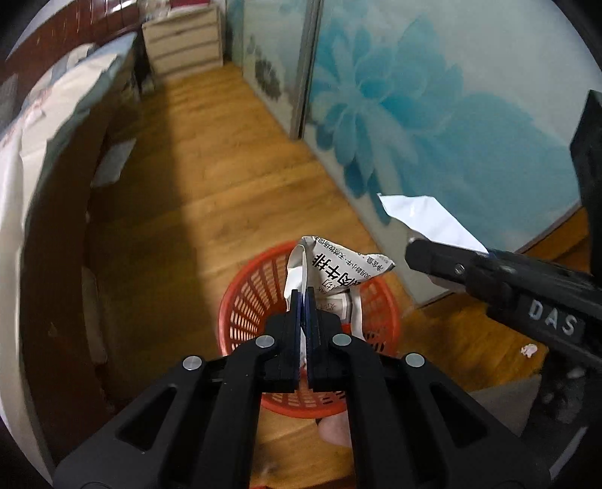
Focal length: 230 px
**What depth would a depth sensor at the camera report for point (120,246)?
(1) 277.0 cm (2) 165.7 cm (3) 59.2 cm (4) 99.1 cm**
3

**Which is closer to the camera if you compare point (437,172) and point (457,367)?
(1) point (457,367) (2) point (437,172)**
2

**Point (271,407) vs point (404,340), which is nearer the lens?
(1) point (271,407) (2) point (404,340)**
1

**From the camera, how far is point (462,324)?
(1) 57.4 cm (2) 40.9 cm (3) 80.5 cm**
1

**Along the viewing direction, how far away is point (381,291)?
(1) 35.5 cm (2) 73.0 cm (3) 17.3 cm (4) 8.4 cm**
1

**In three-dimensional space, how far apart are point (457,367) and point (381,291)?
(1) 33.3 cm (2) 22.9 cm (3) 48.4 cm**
3

